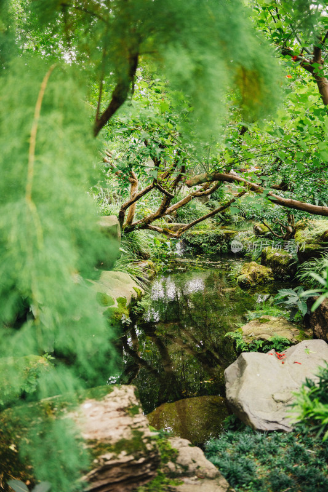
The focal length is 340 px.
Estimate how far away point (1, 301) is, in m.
1.094
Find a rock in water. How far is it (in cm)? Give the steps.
Position in the image: (191, 417)
Opposite edges: (148, 419), (227, 416)
Span in pixels = sqrt((227 - 148)^2 + (419 - 416)^2) = 79 px
True span ≈ 60.0 cm
Depth = focal length * true span / span in pixels = 340 * 60.0 / 79 = 258.2 cm
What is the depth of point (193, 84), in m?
1.131
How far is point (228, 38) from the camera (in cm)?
114.0
